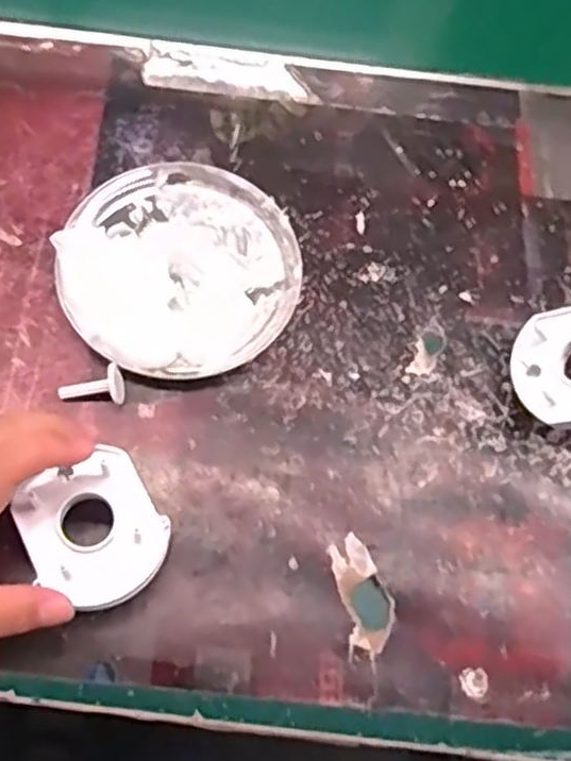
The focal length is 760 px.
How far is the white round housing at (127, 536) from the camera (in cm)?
34.8
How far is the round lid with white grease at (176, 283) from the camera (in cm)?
41.3
